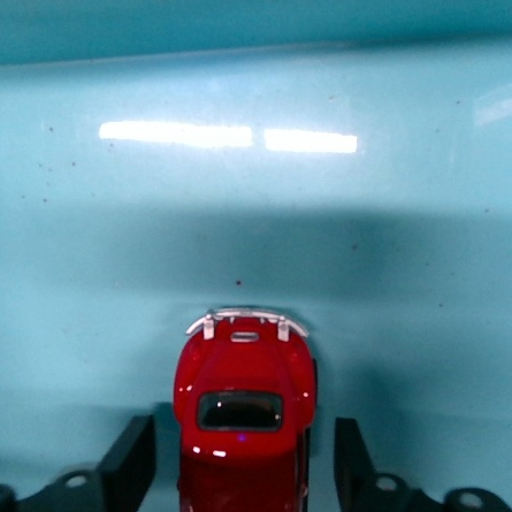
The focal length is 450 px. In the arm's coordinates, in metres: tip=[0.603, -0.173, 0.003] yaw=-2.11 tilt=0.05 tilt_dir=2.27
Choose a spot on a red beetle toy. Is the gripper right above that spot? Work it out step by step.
Red beetle toy: at (244, 443)
Spot straight below the gripper: (247, 440)
Gap right in the image ≈ 0.002 m
Gap up in the image ≈ 0.020 m
Image right, in the arm's axes = (cos(yaw), sin(yaw)) = (cos(-2.11), sin(-2.11)) = (-0.513, -0.858)
Image up, in the arm's axes = (-sin(yaw), cos(yaw)) = (0.858, -0.513)
Move = gap right × image right + gap up × image up = 0.002 × (-0.513, -0.858) + 0.020 × (0.858, -0.513) = (0.016, -0.012) m
Target = tip + move = (0.603, -0.173) + (0.016, -0.012) = (0.619, -0.185) m
Length of the move = √(0.016² + (-0.012)²) = 0.02000 m
Lined up (within 0.02 m)? 0.02000 ≥ 0.02, so no
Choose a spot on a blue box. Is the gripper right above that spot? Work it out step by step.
Blue box: at (423, 229)
Spot straight below the gripper: (247, 440)
Gap right in the image ≈ 0.061 m
Gap up in the image ≈ 0.076 m
Image right, in the arm's axes = (cos(yaw), sin(yaw)) = (cos(-2.11), sin(-2.11)) = (-0.513, -0.858)
Image up, in the arm's axes = (-sin(yaw), cos(yaw)) = (0.858, -0.513)
Move = gap right × image right + gap up × image up = 0.061 × (-0.513, -0.858) + 0.076 × (0.858, -0.513) = (0.034, -0.091) m
Target = tip + move = (0.603, -0.173) + (0.034, -0.091) = (0.637, -0.264) m
Length of the move = √(0.034² + (-0.091)²) = 0.097 m
Lined up (within 0.02 m)? 0.097 ≥ 0.02, so no
